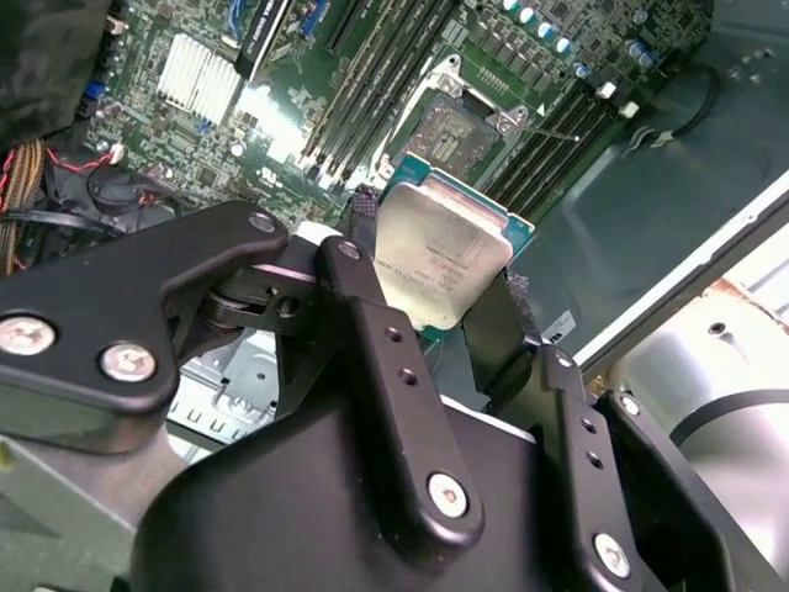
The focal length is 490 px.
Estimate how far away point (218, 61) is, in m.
0.31
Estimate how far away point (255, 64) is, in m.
0.25
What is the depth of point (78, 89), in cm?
29.4
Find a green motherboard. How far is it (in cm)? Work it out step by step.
Location: (275, 104)
Opposite edges: (98, 112), (637, 112)
Span in pixels = 637 - 98 = 539 px
Physical span: about 35.7 cm
Depth = focal length * physical span / span in pixels = 490 * 35.7 / 539 = 32.5 cm
